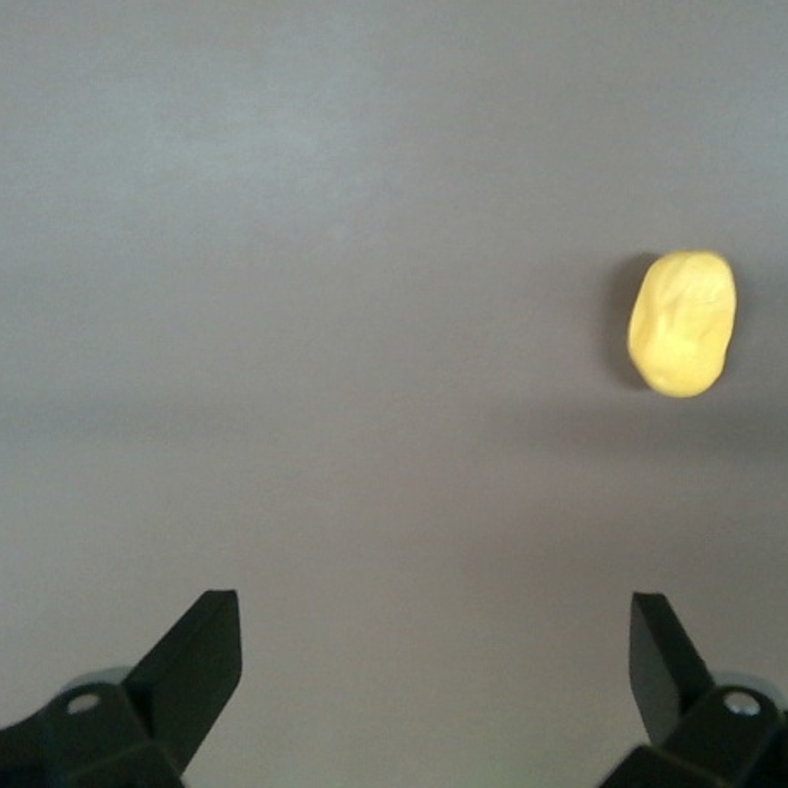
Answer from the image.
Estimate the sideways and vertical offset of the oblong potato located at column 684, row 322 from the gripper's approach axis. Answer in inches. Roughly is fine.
right by 5 inches and up by 3 inches

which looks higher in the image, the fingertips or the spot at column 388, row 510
the spot at column 388, row 510

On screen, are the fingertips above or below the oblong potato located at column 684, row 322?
below

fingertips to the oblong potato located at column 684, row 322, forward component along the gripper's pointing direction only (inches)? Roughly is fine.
~9 inches

